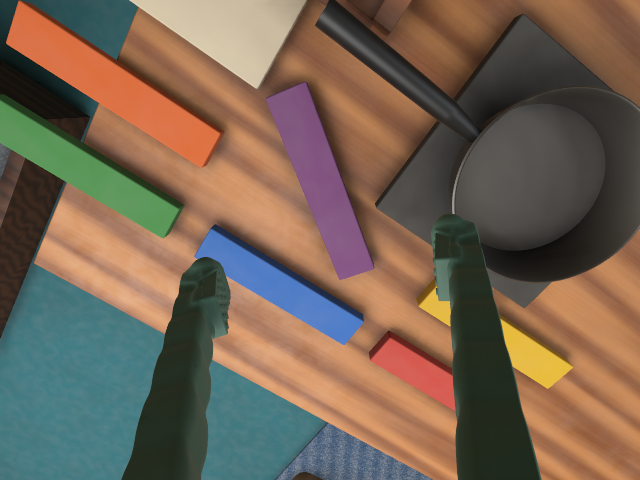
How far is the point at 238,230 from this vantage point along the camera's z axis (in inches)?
17.26

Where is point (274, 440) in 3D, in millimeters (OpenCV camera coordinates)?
(-206, 909, 1646)

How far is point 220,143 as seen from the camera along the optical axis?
0.40 metres

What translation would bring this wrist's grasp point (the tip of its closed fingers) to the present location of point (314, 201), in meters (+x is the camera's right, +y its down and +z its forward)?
(-0.009, -0.052, 0.230)

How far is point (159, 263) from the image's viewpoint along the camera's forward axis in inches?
18.04

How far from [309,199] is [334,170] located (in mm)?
42

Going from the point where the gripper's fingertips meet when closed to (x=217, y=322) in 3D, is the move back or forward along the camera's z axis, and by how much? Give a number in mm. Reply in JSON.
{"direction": "back", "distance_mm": 32}

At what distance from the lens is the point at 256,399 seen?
1566 millimetres

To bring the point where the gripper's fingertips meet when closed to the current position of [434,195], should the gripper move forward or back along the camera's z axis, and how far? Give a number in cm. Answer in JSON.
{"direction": "forward", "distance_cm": 21.4}

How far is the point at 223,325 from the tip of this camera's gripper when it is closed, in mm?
57

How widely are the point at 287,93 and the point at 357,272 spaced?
21.2 centimetres

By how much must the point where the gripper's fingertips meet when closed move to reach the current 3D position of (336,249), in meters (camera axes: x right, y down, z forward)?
(0.016, 0.002, 0.250)

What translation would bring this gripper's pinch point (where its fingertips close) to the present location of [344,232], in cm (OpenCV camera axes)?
(2.5, -1.8, 24.2)

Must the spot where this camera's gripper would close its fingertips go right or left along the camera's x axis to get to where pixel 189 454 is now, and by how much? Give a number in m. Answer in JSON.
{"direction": "left", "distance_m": 0.031}

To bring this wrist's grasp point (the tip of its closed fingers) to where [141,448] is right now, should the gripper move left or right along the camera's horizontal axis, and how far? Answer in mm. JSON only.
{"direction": "left", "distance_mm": 41}

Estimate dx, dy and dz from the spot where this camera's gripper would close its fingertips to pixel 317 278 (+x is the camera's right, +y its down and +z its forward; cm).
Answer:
(-0.7, 3.9, 28.4)

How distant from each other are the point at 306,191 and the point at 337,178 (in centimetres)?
3.7

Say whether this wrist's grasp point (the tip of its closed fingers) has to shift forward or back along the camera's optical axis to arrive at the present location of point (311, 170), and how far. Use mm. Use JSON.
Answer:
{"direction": "forward", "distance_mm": 218}

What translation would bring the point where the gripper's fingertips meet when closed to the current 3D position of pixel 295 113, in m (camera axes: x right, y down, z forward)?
(-0.028, -0.139, 0.198)

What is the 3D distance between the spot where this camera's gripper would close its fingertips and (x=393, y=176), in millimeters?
261
